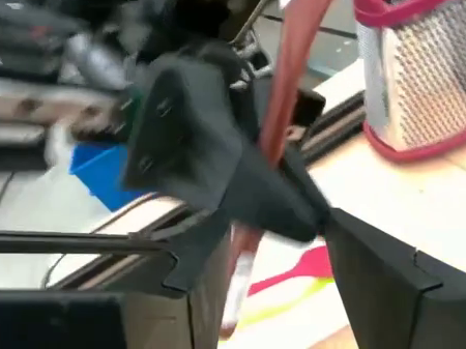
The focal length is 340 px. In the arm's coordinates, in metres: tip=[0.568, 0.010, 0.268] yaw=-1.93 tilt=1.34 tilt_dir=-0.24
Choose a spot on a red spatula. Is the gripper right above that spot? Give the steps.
Red spatula: pixel (313, 265)
Going straight down, the gripper lands at: (284, 233)
Error right in the picture ≈ -0.040 m, after correcting for the viewing angle (in raw pixels, the point is right of the landing spot)
Error up in the picture ≈ 0.142 m, after correcting for the viewing angle (in raw pixels, the point is below the landing spot)
Picture right, in the arm's axes = (cos(yaw), sin(yaw)) = (cos(-1.93), sin(-1.93)) = (-0.352, -0.936)
Picture up, in the arm's axes = (-sin(yaw), cos(yaw)) = (0.936, -0.352)
Move = error right * picture right + error up * picture up = -0.040 * (-0.352, -0.936) + 0.142 * (0.936, -0.352) = (0.147, -0.013) m
New position = tip + move = (0.568, 0.010) + (0.147, -0.013) = (0.715, -0.003) m
Length of the move = sqrt(0.147^2 + (-0.013)^2) = 0.148 m
Lined up (within 0.02 m)? 0.148 >= 0.02, so no
